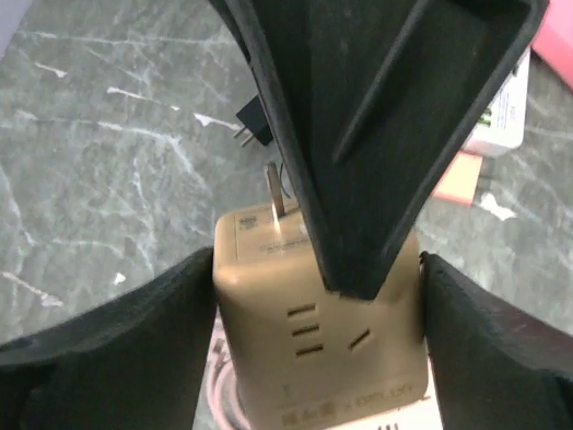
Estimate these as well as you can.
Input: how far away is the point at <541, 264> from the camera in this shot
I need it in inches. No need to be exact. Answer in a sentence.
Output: The depth of the point at <541, 264> is 15 inches.
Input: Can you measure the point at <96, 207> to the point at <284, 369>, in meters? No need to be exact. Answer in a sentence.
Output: Going straight from the point at <96, 207> to the point at <284, 369> covers 0.43 meters.
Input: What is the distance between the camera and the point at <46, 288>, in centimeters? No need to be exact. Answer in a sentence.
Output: The z-distance from the camera to the point at <46, 288> is 51 centimeters.
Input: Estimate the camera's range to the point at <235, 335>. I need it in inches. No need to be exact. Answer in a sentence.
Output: The point at <235, 335> has a depth from the camera of 5 inches.
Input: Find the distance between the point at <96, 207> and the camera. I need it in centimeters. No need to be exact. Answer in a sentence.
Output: The distance between the lens and the point at <96, 207> is 51 centimeters.
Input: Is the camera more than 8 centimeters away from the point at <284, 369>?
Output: yes
